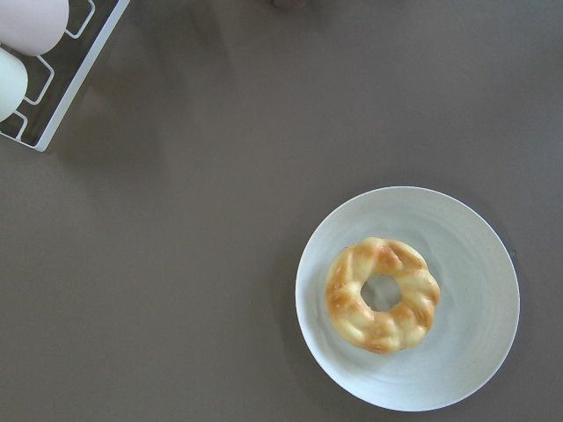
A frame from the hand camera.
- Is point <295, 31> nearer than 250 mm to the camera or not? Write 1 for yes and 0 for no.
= 0
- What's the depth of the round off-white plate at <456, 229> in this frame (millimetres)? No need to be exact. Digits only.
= 383
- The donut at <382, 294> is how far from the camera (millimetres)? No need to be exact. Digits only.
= 383
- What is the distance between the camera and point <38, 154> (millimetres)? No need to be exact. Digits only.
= 436
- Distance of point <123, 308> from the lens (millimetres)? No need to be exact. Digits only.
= 402
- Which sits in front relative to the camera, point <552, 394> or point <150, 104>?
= point <552, 394>
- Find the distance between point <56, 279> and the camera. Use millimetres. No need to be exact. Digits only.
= 411
